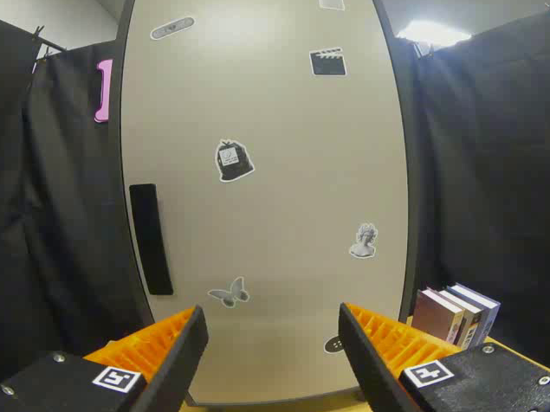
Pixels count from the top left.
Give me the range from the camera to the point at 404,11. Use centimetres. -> 192 centimetres
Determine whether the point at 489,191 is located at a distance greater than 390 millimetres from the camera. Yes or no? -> Yes
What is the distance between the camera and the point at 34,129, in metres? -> 0.75 metres
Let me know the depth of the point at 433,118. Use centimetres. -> 96 centimetres
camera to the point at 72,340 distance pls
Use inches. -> 29 inches
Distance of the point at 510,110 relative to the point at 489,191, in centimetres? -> 34 centimetres
